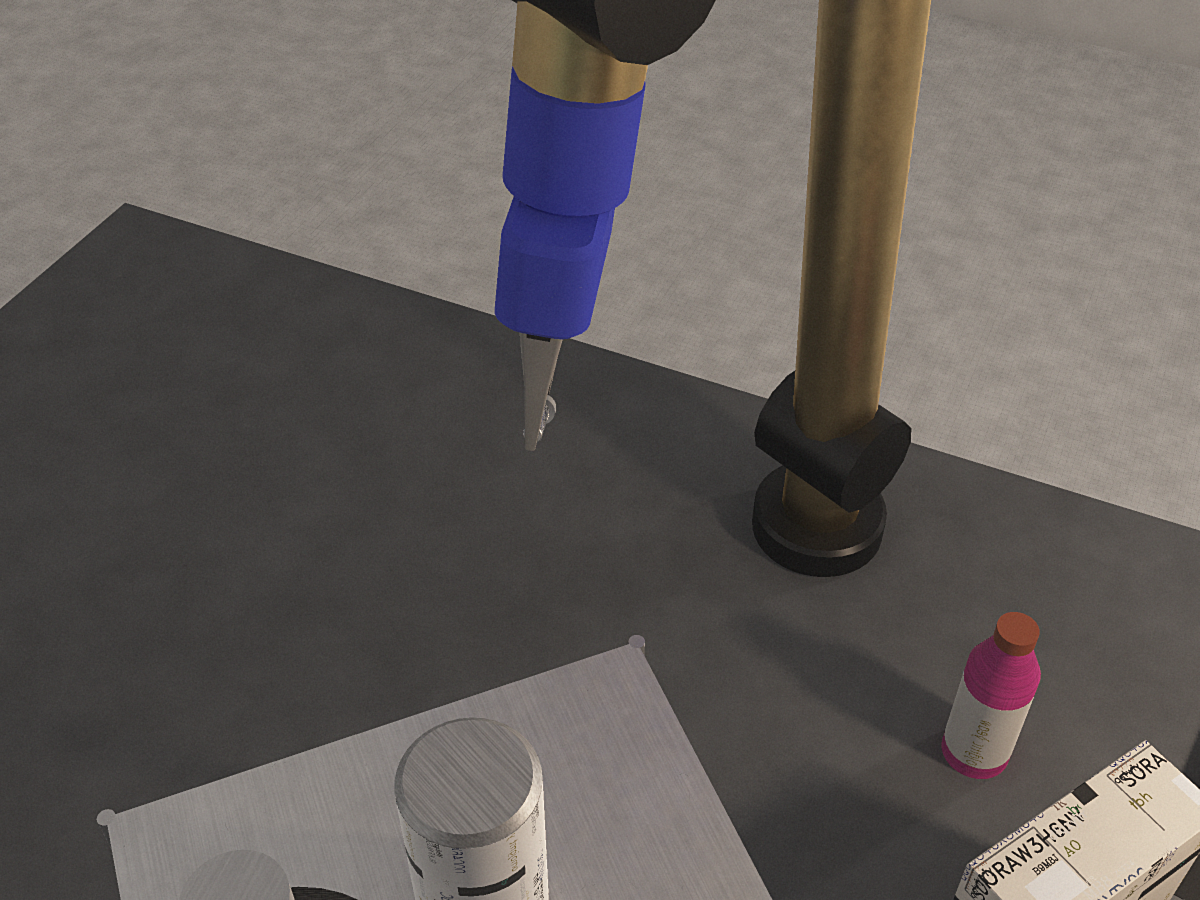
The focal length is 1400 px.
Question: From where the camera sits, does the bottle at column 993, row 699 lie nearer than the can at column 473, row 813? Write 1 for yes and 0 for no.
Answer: 0

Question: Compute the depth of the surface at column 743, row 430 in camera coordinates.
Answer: Around 1.37 m.

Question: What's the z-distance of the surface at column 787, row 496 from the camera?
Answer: Around 1.23 m.

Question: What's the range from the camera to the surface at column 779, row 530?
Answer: Around 1.23 m.

